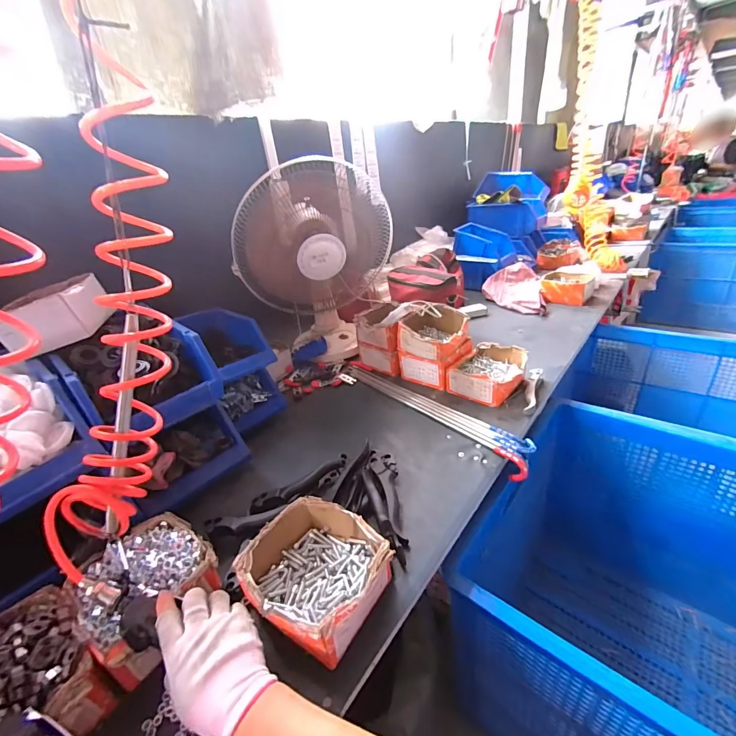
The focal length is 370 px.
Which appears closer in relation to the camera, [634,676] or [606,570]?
[634,676]

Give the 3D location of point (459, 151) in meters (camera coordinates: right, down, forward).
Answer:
(0.432, -1.019, 1.722)

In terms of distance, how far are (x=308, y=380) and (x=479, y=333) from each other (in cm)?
55.6

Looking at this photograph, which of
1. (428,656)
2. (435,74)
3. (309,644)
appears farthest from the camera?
(435,74)

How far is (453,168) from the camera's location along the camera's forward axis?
1.74 metres

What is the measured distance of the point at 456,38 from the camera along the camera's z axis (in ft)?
6.21

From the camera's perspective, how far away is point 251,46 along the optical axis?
88.6cm

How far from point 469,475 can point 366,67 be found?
193.3cm

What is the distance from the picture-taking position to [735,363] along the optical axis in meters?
1.10

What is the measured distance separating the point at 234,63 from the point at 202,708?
47.29 inches

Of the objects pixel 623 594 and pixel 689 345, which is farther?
pixel 689 345

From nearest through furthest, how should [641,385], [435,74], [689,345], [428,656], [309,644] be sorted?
[309,644]
[428,656]
[689,345]
[641,385]
[435,74]

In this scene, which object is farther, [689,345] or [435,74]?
[435,74]

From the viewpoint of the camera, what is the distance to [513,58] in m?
2.18

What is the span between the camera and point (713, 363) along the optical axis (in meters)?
1.14

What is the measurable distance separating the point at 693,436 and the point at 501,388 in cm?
39.5

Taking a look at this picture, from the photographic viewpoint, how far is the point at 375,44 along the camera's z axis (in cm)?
174.4

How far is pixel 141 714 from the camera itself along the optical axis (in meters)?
0.40

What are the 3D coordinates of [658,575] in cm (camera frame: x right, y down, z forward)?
(74.2, 53.0, 93.2)

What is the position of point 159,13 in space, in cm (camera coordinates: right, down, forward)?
(-47.8, -81.0, 83.5)

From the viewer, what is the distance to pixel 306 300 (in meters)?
1.14

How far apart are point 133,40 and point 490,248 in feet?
4.19

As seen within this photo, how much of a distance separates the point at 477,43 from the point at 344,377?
7.048 feet
